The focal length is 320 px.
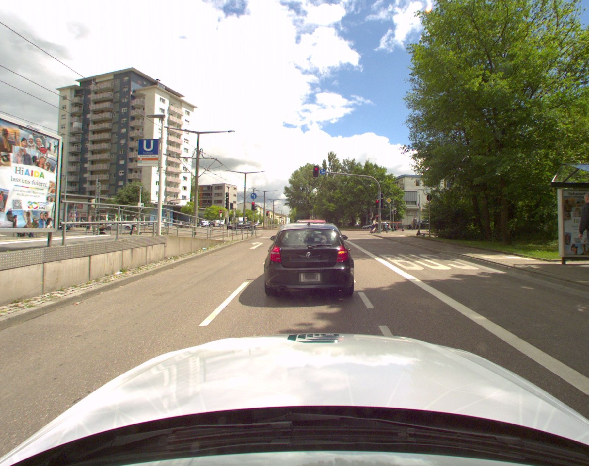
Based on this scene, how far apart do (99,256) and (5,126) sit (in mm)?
3223

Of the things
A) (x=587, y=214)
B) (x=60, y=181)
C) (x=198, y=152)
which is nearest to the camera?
(x=60, y=181)

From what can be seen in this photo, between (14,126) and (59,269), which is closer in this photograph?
(14,126)

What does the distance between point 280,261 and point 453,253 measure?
29.4ft

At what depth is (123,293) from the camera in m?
6.74

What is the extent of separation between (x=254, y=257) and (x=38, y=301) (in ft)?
23.8

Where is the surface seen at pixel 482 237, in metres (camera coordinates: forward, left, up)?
(19.20, -11.77, -0.23)

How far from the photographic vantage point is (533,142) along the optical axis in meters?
13.0

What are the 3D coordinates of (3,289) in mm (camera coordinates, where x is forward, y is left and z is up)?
(5328, 4603, -872)

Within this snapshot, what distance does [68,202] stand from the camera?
6.67 m

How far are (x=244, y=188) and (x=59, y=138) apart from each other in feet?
157

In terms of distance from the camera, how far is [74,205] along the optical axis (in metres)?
6.80

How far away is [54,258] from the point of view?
6.23 m

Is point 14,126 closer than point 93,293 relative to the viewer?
Yes

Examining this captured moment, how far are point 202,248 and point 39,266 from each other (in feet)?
28.2

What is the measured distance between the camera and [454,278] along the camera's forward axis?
761 centimetres

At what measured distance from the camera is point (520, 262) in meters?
9.16

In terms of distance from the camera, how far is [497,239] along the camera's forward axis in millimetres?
18253

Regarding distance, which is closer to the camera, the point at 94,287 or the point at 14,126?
the point at 14,126

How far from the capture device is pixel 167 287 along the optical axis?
724 cm

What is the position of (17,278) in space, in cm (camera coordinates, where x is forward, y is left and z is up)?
(557, 459, -73)

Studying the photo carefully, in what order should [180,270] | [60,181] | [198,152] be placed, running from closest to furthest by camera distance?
[60,181] < [180,270] < [198,152]

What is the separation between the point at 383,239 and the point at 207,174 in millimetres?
17152
